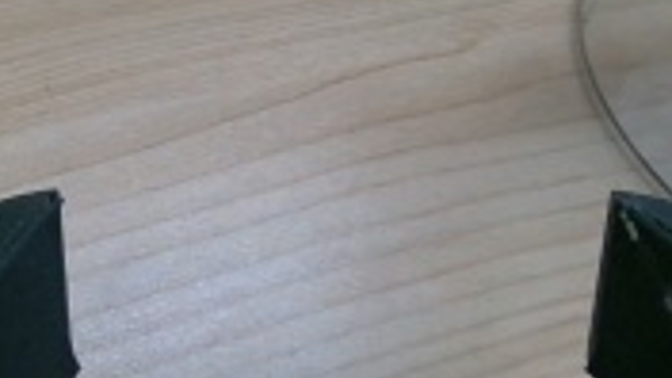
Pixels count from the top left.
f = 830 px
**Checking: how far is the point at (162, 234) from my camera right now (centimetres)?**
approximately 15.5cm

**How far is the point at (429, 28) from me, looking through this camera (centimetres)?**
approximately 20.8cm

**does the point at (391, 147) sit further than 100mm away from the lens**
yep

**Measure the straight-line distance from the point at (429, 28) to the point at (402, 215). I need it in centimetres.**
approximately 5.8cm

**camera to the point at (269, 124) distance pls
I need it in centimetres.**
approximately 17.7cm

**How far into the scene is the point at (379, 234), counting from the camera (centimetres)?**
approximately 16.8cm

